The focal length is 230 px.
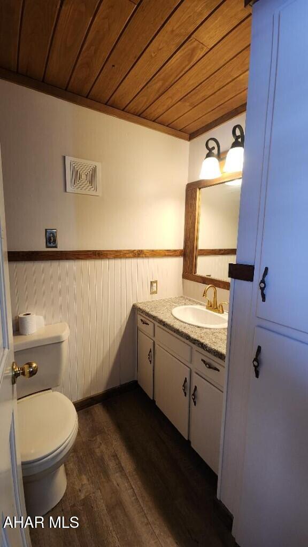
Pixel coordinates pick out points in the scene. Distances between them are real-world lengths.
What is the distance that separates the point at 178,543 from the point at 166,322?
103 centimetres

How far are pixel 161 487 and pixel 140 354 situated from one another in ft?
2.84

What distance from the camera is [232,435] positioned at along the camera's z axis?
103 cm

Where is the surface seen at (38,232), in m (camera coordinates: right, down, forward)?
(-0.76, -0.27, 1.53)

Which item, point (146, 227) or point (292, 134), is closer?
point (292, 134)

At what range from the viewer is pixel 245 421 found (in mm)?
960

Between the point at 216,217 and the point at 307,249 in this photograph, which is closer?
the point at 307,249

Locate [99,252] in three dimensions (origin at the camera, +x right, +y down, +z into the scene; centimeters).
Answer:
(-41, -16, 175)

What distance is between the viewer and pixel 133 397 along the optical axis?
2.00 meters

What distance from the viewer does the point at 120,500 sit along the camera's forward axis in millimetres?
1224

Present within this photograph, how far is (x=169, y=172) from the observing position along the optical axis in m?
1.98

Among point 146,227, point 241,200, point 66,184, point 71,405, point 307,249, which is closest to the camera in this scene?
point 307,249

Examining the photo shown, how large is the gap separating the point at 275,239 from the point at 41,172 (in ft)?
4.74

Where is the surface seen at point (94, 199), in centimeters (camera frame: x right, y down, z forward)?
(-43, -54, 170)

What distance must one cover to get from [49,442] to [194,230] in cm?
171

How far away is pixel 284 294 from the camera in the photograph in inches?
30.7

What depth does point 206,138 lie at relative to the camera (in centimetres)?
184

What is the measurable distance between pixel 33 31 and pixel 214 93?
1003mm

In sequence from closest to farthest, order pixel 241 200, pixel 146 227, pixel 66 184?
pixel 241 200, pixel 66 184, pixel 146 227

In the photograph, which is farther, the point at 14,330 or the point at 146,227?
the point at 146,227

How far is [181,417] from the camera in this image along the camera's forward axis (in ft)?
4.89

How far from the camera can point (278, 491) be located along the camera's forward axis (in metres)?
0.84

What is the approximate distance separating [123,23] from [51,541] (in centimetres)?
235
